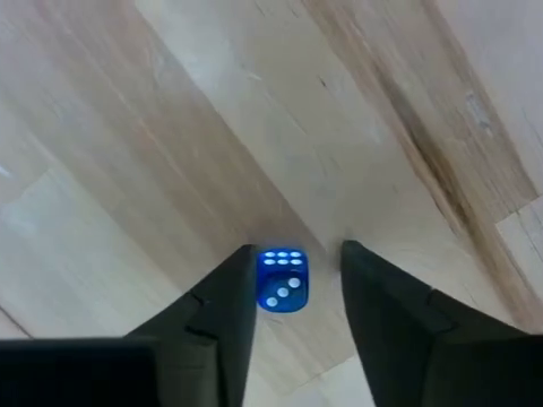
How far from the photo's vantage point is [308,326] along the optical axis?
0.380ft

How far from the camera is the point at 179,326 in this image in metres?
0.061

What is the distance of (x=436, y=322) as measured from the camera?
62 mm

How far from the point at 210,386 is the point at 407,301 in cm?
3.9

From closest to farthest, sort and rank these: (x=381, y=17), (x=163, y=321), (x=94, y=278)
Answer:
(x=163, y=321) → (x=381, y=17) → (x=94, y=278)

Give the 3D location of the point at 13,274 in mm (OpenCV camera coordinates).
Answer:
(-79, 22, 112)

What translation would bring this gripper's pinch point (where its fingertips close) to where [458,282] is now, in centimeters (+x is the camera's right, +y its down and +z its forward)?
(4.6, 0.5, 0.1)

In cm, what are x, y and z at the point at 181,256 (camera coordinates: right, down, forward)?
(-2.7, 1.6, 10.9)

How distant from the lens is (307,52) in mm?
91

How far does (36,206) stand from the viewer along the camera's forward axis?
105mm

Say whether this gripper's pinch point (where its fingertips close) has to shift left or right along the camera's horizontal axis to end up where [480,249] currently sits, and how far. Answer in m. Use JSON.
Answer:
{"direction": "right", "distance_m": 0.050}

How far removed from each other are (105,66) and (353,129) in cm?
6.5

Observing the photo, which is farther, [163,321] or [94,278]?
[94,278]

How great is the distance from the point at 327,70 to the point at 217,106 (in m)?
0.029

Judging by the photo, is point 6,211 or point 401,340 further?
point 6,211

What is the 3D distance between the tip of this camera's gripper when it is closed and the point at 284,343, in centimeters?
2.9

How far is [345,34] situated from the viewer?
0.089 m

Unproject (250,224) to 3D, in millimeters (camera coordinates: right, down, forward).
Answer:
(-6, 6, 106)

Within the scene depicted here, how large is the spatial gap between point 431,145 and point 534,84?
0.094 ft

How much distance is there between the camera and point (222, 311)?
6.7cm

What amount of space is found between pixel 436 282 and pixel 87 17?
0.119 metres

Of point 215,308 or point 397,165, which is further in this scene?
point 397,165

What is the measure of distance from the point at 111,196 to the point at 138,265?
0.073 ft

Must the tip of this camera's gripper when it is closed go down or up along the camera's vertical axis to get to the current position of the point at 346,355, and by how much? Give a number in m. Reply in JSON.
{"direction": "down", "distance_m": 0.031}

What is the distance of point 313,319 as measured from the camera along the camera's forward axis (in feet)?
0.378

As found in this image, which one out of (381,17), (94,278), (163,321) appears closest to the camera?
(163,321)

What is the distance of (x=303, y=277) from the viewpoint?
10.4 cm
